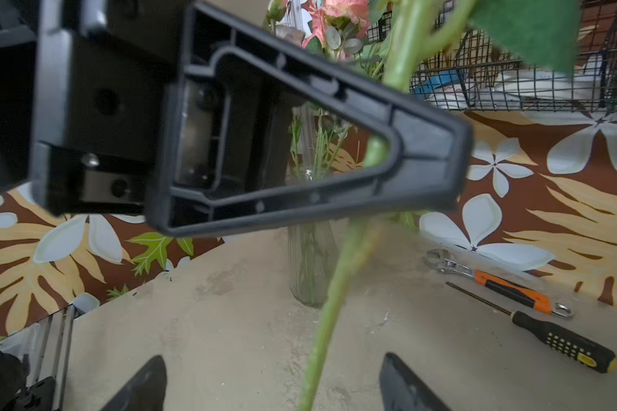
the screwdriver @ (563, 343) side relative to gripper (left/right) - Right
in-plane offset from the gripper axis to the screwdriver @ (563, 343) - 352 mm to the right; 192 mm down
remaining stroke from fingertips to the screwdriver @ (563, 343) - 171 mm
